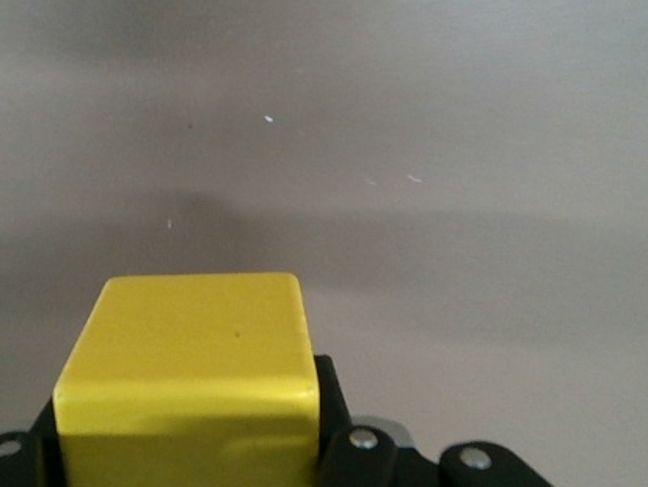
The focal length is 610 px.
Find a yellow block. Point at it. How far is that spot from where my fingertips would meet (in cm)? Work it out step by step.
Where the fingertips would meet: at (202, 385), depth ≈ 16.4 cm
Yellow block: at (187, 388), depth ≈ 11.5 cm
Ahead = object depth − fingertip depth = 11.5 − 16.4 = -4.9 cm
Right of the fingertips ≈ 0.0 cm
Down from the fingertips ≈ -1.7 cm
Distance = √(ahead² + right² + down²) = √((-4.9)² + 0.0² + (-1.7)²) = 5.2 cm
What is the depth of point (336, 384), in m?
0.141
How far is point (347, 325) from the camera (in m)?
0.256
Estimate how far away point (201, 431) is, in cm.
11.5
